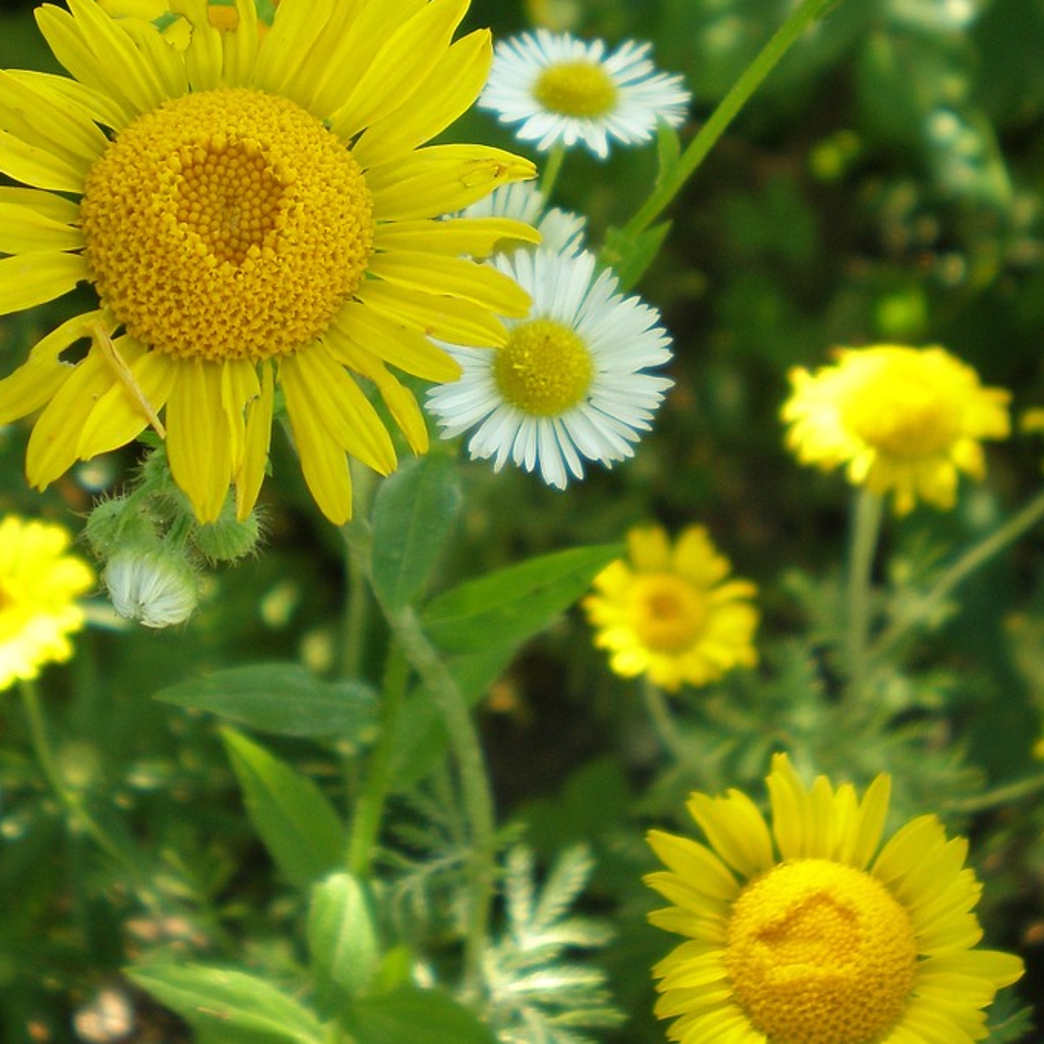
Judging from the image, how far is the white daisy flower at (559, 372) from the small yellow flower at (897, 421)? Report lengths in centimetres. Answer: ~4.7 cm
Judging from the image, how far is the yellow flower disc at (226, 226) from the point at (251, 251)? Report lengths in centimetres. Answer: ~0.2 cm
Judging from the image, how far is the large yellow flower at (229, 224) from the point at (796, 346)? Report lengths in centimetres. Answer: ~12.6 cm
